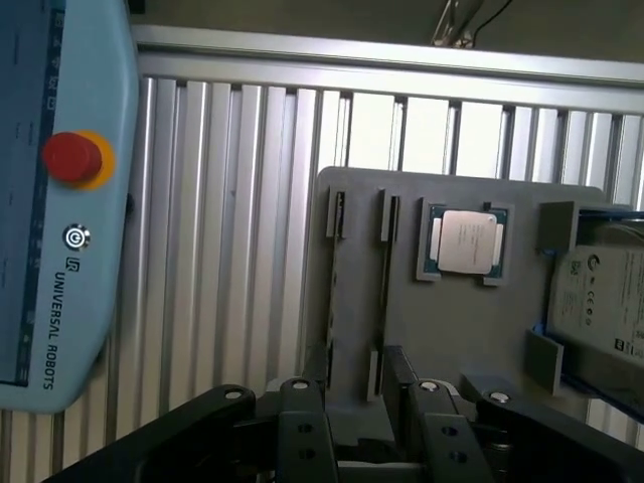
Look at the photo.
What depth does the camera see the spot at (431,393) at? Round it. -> 0.10 m.
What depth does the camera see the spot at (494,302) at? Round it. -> 0.29 m.
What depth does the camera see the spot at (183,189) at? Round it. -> 0.29 m.
